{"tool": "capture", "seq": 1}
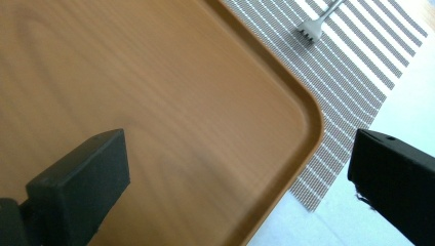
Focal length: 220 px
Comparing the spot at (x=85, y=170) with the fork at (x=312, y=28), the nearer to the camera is the spot at (x=85, y=170).
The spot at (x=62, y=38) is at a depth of 5.9 inches.
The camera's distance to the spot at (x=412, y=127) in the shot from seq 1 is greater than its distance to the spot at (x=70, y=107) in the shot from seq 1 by 3.4 inches.
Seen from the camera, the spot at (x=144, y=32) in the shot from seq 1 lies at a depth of 6.6 inches.
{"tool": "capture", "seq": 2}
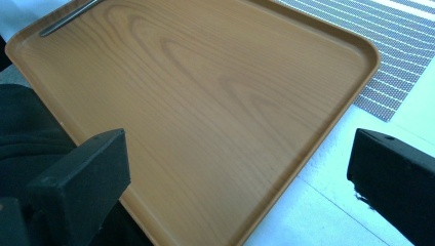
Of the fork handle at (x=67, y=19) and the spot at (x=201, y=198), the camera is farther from the fork handle at (x=67, y=19).
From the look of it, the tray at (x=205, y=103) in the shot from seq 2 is 8.6 inches from the camera.
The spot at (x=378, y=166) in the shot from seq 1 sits 3.1 inches from the camera.
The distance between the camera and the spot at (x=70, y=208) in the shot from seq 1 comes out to 2.3 inches.
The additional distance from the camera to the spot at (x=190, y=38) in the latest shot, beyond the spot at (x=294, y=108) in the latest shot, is 2.5 inches.
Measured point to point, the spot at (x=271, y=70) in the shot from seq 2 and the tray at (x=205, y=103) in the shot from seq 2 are 3.0 inches apart.
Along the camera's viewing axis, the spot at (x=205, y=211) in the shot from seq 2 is 6.6 inches out.
